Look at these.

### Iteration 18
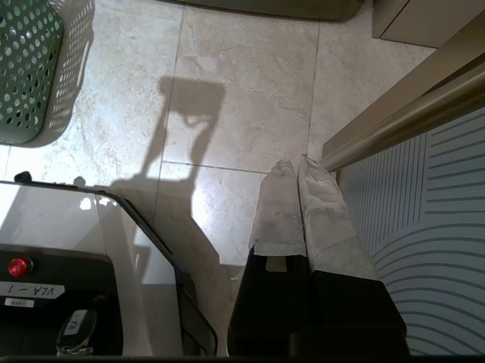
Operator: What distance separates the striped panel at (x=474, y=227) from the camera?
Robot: It's about 24.4 centimeters away.

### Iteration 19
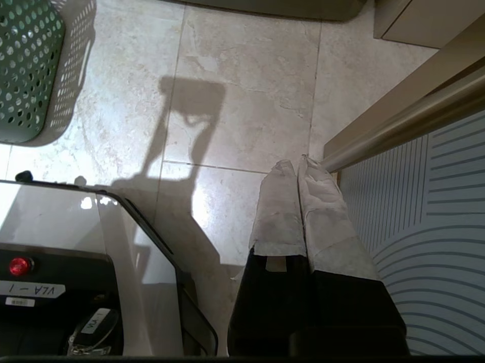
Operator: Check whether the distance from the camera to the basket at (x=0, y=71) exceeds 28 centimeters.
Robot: yes
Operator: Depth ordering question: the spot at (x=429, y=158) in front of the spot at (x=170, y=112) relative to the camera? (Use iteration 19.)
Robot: yes
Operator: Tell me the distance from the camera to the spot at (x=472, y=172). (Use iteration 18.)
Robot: Somewhere near 25.9 centimeters.
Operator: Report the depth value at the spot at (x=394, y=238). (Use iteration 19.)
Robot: It's about 38.5 centimeters away.
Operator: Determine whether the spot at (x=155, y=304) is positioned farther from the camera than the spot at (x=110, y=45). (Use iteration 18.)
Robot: no
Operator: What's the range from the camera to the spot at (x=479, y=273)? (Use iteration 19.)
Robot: I'd estimate 23.2 centimeters.
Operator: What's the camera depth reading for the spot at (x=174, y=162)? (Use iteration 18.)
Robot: 77.7 centimeters from the camera.
